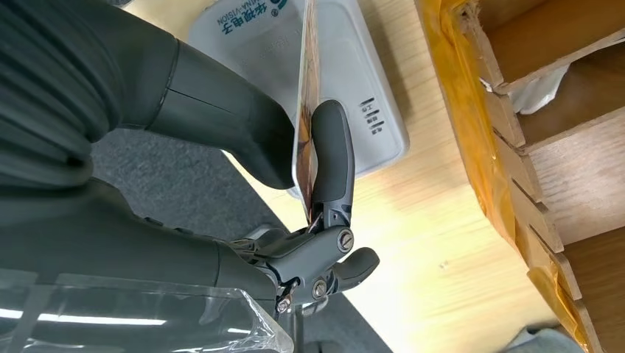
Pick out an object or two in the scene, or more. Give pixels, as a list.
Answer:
- ID card [303,109]

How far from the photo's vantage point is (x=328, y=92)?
7.71 inches

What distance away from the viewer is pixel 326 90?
0.640ft
